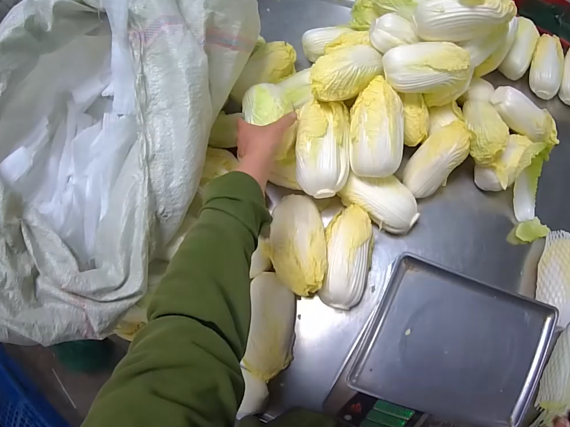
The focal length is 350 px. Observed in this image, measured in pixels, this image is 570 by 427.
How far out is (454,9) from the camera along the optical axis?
0.476 metres

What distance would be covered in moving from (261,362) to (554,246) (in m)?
0.615

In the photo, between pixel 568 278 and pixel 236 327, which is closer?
pixel 236 327

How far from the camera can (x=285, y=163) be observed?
649 mm

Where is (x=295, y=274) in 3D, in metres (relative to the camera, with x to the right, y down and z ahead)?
(0.016, 0.101, 0.572)

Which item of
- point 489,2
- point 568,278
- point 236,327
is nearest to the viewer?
point 236,327

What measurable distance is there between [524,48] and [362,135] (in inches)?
20.81

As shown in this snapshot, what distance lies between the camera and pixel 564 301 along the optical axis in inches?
19.71

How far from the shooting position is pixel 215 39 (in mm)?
536

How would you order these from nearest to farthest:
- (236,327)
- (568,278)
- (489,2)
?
(236,327) < (489,2) < (568,278)

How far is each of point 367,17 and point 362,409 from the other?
799mm

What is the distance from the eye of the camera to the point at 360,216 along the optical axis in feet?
2.041

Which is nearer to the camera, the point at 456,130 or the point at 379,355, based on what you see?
the point at 379,355

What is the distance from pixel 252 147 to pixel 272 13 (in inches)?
23.29

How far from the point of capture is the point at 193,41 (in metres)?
0.488

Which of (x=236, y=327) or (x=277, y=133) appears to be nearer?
(x=236, y=327)

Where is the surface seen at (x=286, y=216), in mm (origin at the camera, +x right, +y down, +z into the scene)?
(3, 5, 622)

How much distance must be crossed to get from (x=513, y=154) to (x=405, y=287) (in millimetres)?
367

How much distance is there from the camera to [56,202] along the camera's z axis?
55.7 cm

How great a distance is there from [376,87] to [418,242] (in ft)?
1.034

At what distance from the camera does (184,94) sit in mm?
479

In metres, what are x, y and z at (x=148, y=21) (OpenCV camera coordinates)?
(-0.237, -0.303, 0.479)

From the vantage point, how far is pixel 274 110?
59.0 centimetres
